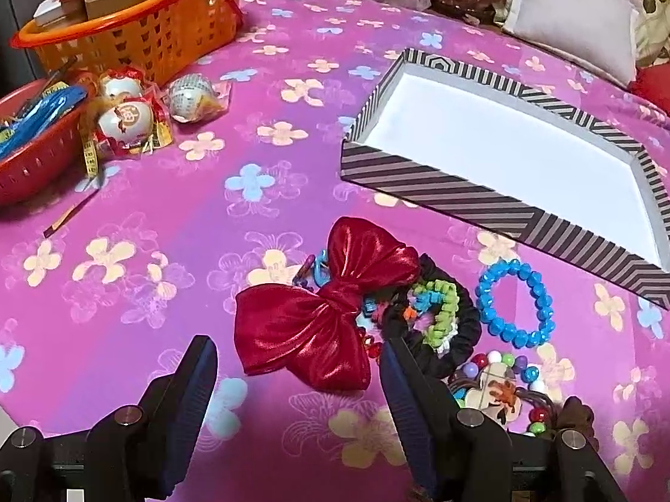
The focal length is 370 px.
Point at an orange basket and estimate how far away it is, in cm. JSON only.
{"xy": [162, 34], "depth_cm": 34.2}
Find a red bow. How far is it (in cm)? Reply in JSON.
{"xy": [296, 330], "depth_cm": 18.3}
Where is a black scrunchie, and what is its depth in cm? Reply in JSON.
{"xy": [436, 365], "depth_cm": 17.4}
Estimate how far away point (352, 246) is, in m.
0.203
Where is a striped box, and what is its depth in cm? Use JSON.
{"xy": [369, 167], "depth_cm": 25.6}
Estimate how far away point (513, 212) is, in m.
0.222
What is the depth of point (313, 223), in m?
0.252
